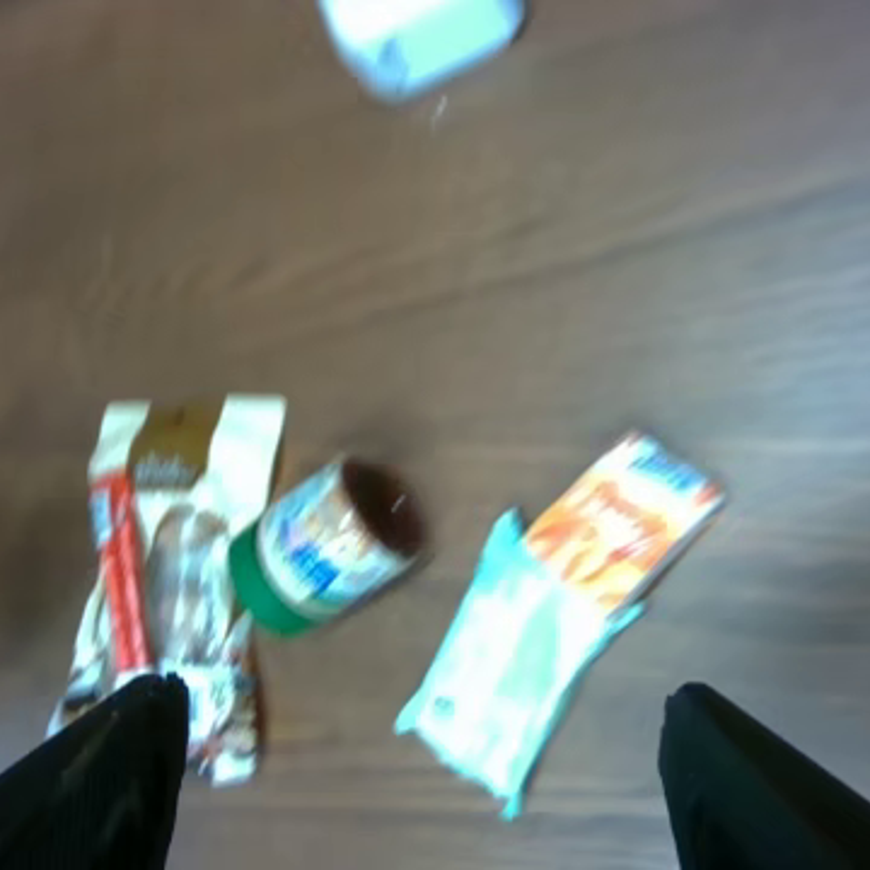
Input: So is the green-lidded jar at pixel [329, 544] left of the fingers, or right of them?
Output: left
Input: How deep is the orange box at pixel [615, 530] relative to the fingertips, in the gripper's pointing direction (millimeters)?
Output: 225 millimeters
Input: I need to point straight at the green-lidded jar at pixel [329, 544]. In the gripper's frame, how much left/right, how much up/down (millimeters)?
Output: left: 49 millimeters, then down: 137 millimeters
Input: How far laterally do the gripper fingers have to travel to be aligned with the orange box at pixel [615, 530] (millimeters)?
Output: right: 81 millimeters
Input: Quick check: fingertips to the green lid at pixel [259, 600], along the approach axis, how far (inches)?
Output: 10.0 inches
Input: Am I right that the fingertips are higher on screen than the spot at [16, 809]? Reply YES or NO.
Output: YES
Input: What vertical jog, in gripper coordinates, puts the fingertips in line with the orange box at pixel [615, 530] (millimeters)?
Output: down: 112 millimeters
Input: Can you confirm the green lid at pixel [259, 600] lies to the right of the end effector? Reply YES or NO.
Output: NO
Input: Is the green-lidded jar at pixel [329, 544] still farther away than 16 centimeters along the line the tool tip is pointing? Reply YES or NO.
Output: YES
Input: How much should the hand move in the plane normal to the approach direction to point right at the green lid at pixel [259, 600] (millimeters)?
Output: left: 87 millimeters, then down: 173 millimeters
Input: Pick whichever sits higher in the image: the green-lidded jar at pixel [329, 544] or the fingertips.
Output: the green-lidded jar at pixel [329, 544]
